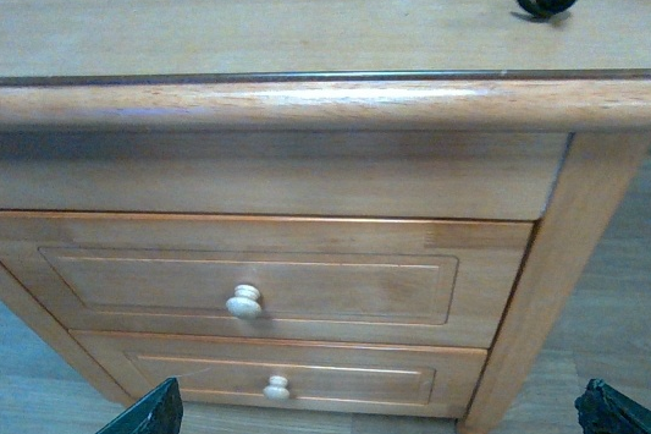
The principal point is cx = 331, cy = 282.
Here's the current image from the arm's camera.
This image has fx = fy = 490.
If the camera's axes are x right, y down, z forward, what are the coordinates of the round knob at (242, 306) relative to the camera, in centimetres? (-6.0, 1.6, 32.8)
